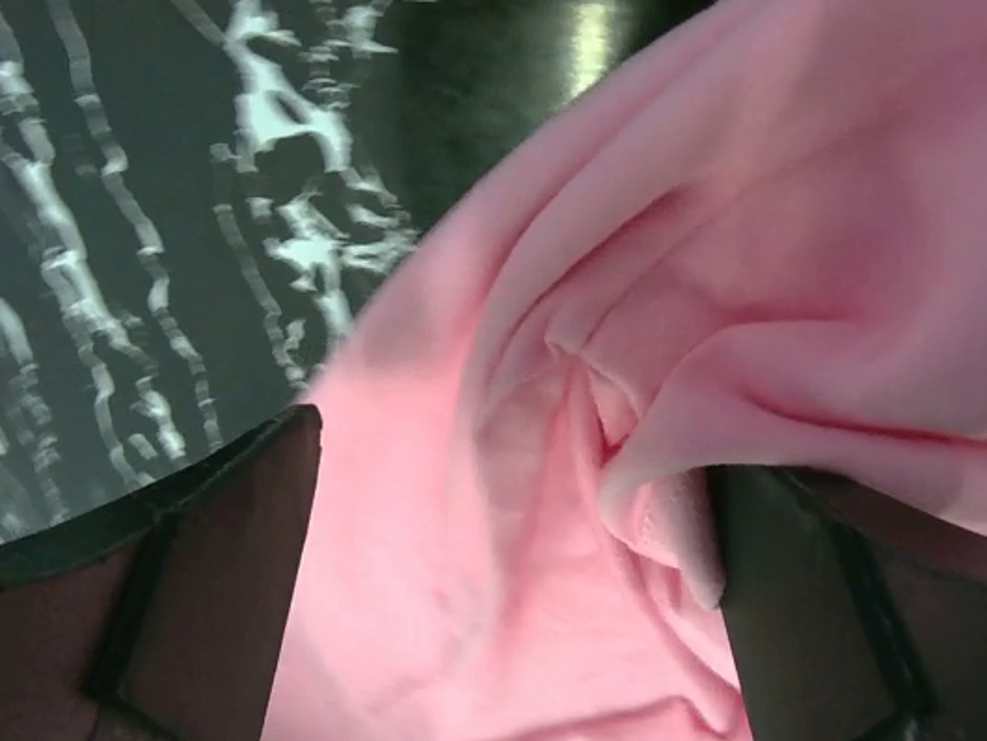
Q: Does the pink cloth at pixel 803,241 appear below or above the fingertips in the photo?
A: above
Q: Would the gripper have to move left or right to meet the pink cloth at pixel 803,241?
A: right
